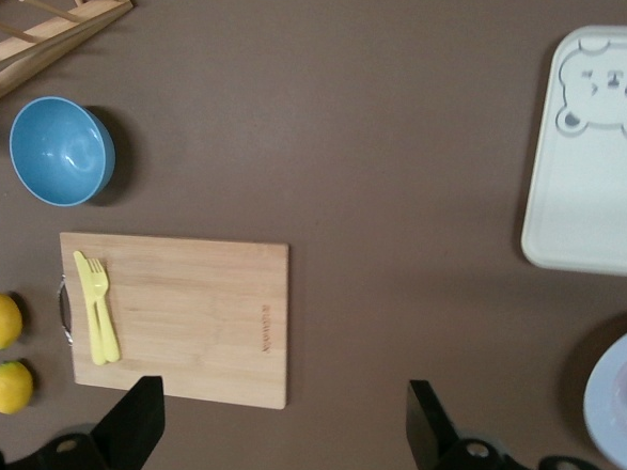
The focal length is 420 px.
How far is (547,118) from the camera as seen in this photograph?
0.477 metres

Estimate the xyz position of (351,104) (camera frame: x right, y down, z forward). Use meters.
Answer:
(0.047, -0.159, 0.509)

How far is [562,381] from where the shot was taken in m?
0.531

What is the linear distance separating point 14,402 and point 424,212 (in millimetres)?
671

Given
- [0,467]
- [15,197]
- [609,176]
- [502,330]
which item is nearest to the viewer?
[0,467]

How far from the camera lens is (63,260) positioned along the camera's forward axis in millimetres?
590

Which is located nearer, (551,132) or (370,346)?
(551,132)

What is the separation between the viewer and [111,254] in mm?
578

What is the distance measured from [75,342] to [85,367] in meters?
0.043

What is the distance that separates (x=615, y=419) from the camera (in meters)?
0.509

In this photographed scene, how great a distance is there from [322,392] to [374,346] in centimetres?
10.4

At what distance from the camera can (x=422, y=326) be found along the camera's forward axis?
544 millimetres

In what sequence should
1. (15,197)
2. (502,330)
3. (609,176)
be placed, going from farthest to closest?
(15,197)
(502,330)
(609,176)

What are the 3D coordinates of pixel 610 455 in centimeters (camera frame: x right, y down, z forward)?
(37.4, 27.8, 51.1)

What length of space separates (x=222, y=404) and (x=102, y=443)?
540mm

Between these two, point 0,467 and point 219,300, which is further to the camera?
point 219,300

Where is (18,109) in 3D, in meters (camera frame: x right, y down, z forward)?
(-0.411, -0.175, 0.576)

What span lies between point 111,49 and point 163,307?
1.148 feet

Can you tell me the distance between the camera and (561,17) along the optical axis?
0.461m

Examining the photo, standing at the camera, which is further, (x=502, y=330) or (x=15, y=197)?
(x=15, y=197)

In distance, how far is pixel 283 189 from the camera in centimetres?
54.0

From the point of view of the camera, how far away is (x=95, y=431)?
11.5 centimetres

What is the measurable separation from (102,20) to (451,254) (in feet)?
1.744
